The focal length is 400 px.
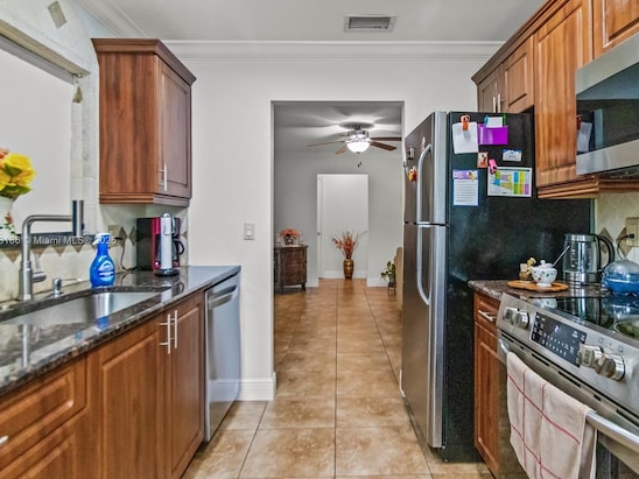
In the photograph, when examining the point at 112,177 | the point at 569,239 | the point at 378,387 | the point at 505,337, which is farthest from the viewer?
the point at 378,387

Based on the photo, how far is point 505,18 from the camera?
7.75 feet

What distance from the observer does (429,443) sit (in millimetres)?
2008

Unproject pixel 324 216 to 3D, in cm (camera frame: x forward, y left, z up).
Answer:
(830, -12, 48)

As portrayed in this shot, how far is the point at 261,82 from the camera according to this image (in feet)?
9.37

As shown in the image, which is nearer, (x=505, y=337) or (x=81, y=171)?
(x=505, y=337)

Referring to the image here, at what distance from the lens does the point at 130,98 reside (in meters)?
2.31

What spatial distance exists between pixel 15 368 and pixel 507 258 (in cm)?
197

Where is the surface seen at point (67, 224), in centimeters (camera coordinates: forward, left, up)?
(218, 132, 8)

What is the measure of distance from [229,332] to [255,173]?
1100 millimetres

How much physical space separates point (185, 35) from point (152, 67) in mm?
558

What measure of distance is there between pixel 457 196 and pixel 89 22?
2216 millimetres

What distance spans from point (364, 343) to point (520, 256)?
2311 millimetres

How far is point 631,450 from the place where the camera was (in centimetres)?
88

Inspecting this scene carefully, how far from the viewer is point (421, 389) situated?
2.15 metres

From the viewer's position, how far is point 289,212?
7.88 meters

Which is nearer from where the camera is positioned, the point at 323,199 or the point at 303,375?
the point at 303,375

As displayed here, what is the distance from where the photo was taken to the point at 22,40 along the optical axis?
72.6 inches

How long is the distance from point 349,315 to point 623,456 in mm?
4404

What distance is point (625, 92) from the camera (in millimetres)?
1242

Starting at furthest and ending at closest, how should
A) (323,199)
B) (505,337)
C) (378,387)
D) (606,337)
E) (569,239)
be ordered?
(323,199)
(378,387)
(569,239)
(505,337)
(606,337)

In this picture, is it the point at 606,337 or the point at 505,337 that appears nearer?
the point at 606,337

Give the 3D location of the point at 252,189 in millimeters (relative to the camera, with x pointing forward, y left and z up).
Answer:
(2866, 467, 351)
